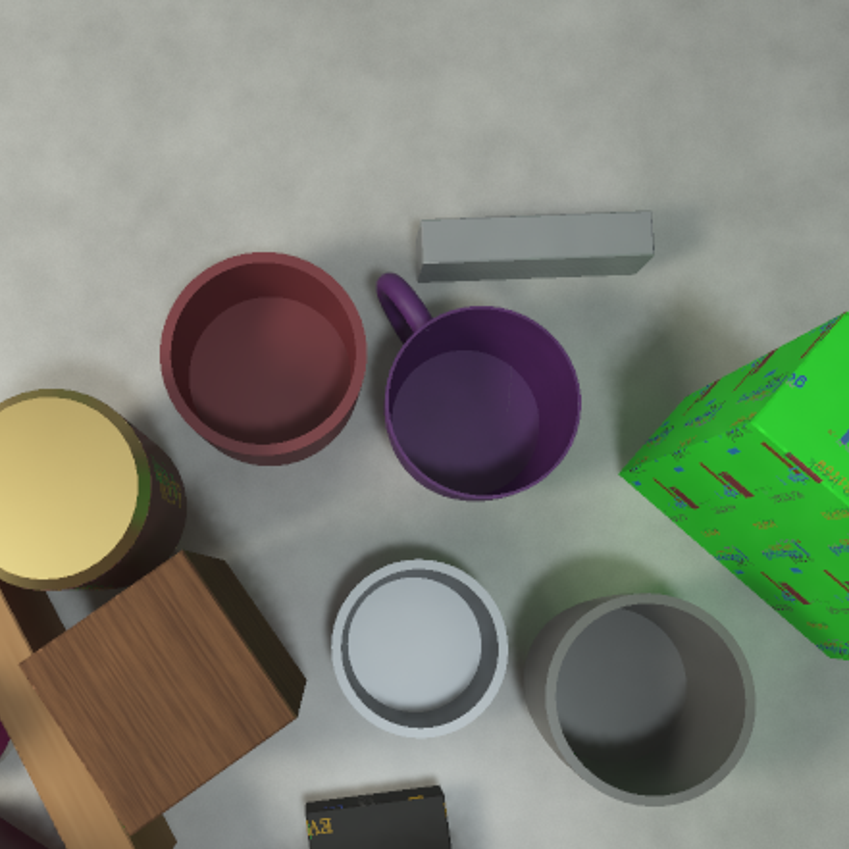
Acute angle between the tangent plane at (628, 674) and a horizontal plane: 0 deg
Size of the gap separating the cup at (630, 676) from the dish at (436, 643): 0.011 meters
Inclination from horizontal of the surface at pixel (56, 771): 0 deg
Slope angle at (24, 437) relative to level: 0 deg
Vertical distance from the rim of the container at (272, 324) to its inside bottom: 0.051 meters
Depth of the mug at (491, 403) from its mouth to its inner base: 0.058 meters
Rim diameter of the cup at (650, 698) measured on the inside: 0.073 meters
